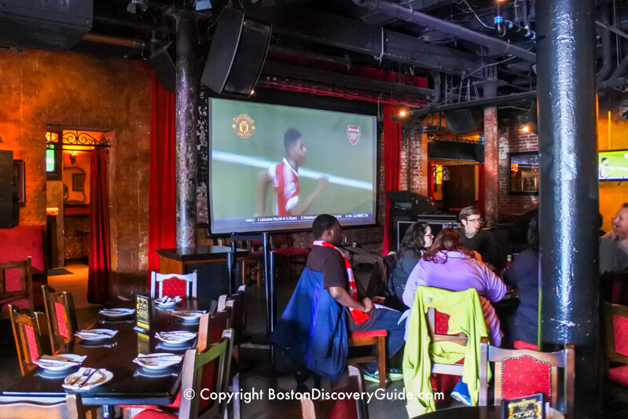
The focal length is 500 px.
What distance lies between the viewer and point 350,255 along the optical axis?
25.7ft

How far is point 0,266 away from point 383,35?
4930 mm

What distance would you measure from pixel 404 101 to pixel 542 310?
6.26 meters

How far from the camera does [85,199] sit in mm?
10078

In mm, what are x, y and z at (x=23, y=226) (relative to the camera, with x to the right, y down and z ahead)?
(-3241, 184, 5598)

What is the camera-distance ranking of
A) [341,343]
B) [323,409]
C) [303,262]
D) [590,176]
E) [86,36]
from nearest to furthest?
[323,409], [590,176], [341,343], [86,36], [303,262]

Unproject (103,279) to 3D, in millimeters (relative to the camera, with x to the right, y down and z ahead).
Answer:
(-2561, 850, 6090)

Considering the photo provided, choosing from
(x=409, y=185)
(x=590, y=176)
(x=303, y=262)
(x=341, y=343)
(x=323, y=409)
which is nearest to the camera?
(x=323, y=409)

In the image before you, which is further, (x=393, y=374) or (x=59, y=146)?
(x=59, y=146)

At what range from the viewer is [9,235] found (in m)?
5.32

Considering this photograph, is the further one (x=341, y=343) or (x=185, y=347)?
(x=341, y=343)

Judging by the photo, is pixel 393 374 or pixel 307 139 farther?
pixel 307 139

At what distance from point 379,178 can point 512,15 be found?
12.2 ft

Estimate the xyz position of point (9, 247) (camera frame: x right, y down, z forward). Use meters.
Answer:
(-3.21, 0.40, 5.29)

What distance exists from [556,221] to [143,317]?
2.13 meters

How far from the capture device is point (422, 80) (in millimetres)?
9078

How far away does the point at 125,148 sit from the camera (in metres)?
6.35

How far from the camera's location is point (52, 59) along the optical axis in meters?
5.82

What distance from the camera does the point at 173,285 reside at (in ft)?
12.4

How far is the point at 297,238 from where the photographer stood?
7.75 m

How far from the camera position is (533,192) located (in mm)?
9414

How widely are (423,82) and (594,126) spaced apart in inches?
279

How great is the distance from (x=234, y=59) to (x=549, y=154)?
8.71 feet
